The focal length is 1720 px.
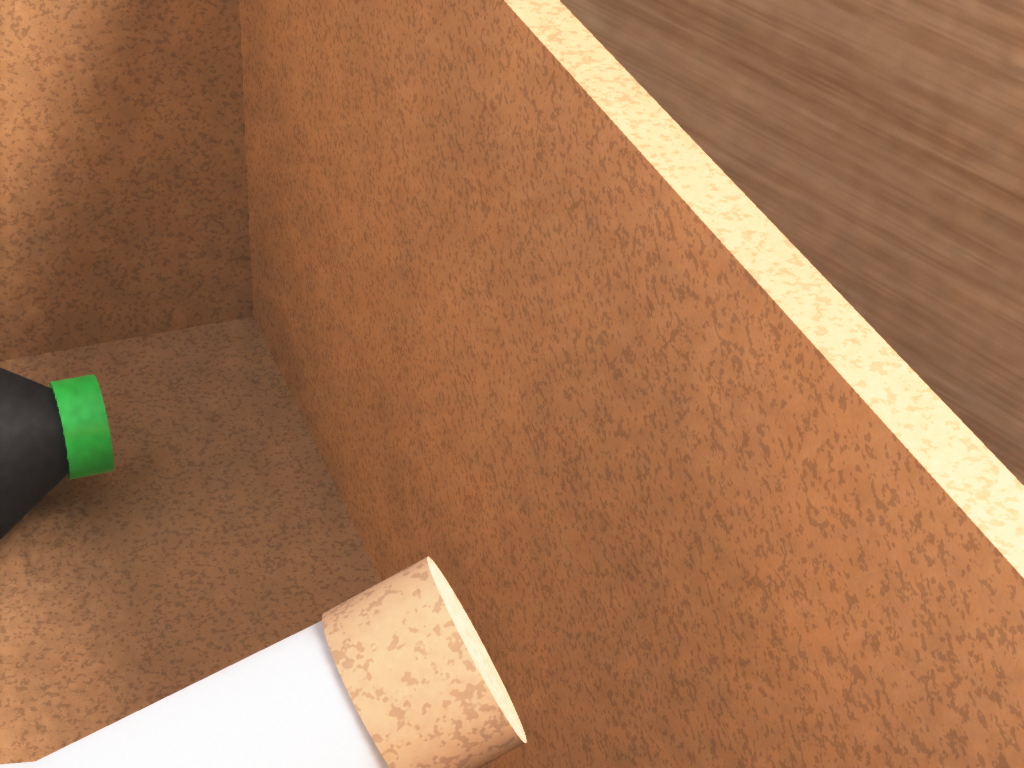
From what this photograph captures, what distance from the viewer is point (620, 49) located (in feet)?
1.997

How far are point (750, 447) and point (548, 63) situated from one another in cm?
9.0

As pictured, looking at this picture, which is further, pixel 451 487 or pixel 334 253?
pixel 334 253

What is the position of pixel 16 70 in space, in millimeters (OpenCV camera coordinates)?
(-153, -97, 531)

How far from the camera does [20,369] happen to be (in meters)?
0.586

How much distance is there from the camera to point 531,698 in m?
0.399

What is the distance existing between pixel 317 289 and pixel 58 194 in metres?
0.104

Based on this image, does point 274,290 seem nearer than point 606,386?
No

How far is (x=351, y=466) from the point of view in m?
0.522

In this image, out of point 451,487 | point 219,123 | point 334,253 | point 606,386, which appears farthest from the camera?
point 219,123

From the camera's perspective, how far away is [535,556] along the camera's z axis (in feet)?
1.237

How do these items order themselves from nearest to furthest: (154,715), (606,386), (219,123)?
(154,715) < (606,386) < (219,123)

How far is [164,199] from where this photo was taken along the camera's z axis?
577mm

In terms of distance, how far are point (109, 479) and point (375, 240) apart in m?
0.148

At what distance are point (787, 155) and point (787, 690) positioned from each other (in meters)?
0.321

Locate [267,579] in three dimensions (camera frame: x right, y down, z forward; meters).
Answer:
(-0.073, 0.058, 0.511)

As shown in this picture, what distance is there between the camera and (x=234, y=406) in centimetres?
57.7

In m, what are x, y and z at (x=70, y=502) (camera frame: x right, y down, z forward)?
(-0.137, 0.037, 0.534)

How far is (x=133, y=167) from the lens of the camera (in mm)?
566

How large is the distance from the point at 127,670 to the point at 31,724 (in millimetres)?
30

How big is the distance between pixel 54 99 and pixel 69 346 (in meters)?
0.095

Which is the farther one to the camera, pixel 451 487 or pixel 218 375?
pixel 218 375

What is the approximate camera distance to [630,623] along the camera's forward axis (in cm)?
33.2
